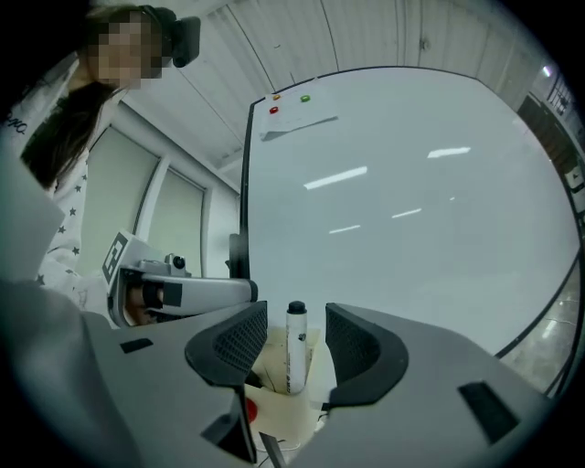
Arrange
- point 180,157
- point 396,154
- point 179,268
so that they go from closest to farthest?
point 179,268 → point 396,154 → point 180,157

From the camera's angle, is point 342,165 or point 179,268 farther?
point 342,165

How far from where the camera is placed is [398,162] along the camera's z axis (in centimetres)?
19.7

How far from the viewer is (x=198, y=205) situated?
5.648 ft

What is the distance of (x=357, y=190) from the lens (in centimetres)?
21.3

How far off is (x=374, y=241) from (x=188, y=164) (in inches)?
85.53

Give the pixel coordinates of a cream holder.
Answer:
(268, 370)

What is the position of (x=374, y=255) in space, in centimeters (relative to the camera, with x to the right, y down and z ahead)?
(12.1, 3.3, 18.9)

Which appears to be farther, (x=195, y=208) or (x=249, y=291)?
(x=195, y=208)

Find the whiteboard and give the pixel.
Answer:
(411,209)

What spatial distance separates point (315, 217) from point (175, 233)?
185.4cm

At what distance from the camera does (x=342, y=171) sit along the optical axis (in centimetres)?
22.8

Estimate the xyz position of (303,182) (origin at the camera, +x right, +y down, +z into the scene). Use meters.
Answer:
(0.019, -0.095, 0.248)

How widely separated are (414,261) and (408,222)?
0.06 m

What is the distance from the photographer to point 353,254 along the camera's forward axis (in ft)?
0.65

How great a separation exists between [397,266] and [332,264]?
0.329ft

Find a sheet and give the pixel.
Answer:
(298, 121)

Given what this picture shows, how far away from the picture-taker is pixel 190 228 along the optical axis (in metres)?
1.57

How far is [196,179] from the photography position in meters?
1.68

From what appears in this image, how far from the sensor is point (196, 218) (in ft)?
5.45
